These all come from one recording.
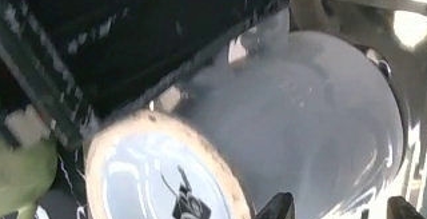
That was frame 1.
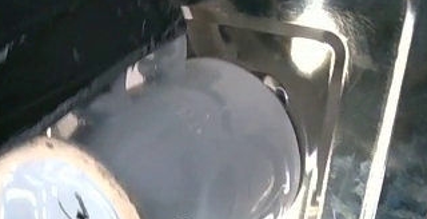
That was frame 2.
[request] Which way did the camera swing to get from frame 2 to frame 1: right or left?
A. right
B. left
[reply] B. left
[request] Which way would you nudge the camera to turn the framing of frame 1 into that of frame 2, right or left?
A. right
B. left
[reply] A. right
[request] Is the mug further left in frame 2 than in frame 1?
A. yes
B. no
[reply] A. yes
